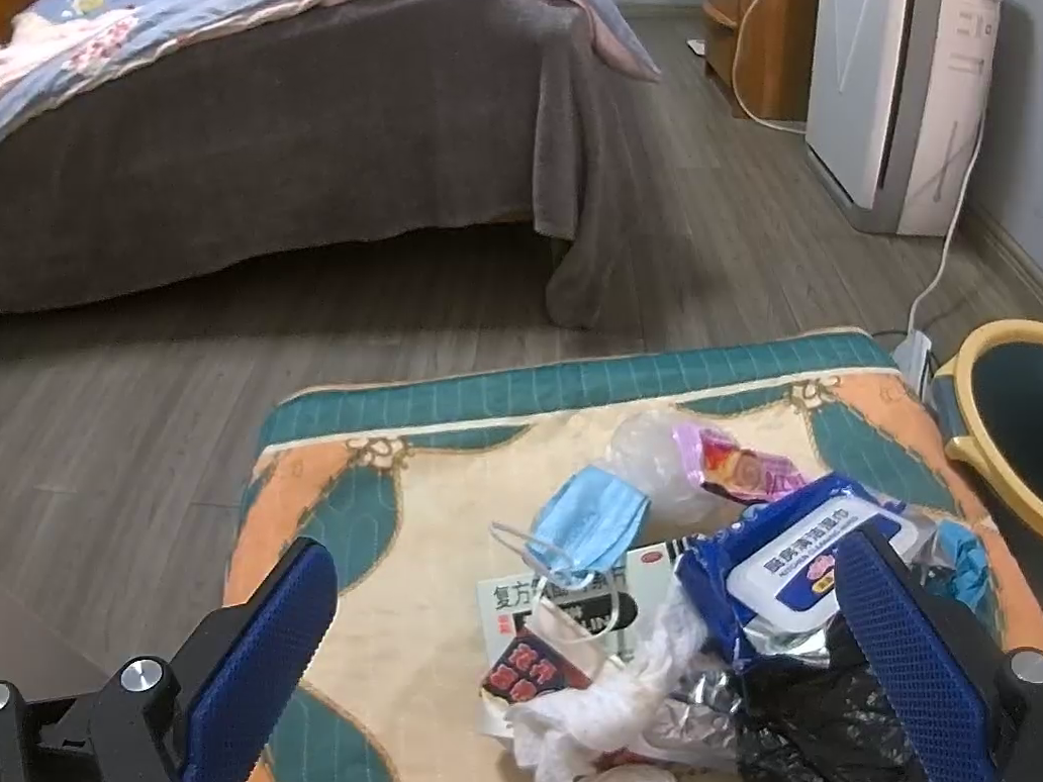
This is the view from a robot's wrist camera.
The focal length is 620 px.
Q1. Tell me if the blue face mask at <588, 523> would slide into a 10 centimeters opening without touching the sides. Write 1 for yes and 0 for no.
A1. 1

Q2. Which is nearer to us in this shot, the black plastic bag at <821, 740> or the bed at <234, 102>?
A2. The black plastic bag, by the look of it.

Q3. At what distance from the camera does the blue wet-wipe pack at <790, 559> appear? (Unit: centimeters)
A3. 29.3 centimeters.

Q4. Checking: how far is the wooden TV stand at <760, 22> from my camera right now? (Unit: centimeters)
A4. I'd say 143.7 centimeters.

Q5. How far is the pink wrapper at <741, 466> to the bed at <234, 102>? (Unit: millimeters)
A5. I'd say 845 millimeters.

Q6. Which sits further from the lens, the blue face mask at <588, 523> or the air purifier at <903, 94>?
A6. The farther one is the air purifier.

